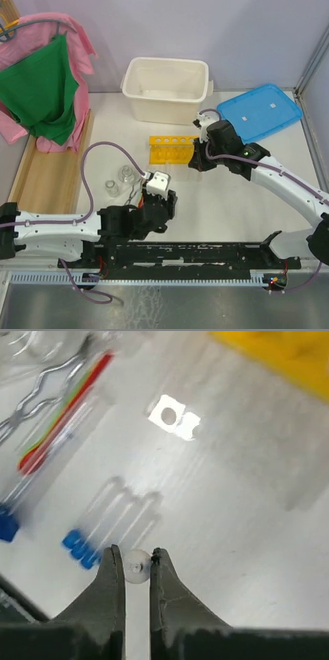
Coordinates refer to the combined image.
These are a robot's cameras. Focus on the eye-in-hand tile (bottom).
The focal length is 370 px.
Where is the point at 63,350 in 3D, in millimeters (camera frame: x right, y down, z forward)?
(-94, -135, 346)

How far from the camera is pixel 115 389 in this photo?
333mm

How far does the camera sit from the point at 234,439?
302 mm

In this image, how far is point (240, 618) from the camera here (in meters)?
0.312

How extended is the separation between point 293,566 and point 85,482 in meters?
0.196

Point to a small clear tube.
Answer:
(138, 564)

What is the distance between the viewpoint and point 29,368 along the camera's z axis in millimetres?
359

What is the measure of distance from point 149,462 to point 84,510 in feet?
0.264

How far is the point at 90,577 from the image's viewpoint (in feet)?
1.169

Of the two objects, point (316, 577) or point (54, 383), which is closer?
point (316, 577)

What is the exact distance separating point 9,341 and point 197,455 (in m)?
0.182

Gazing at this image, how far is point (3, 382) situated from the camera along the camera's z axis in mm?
371

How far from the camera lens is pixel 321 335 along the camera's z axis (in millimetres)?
265

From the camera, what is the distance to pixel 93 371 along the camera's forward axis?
0.336 metres

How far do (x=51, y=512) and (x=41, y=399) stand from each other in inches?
4.34

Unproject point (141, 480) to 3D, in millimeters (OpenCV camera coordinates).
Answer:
(-21, -13, 331)

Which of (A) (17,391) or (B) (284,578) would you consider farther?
(A) (17,391)

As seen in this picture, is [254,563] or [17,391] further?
[17,391]
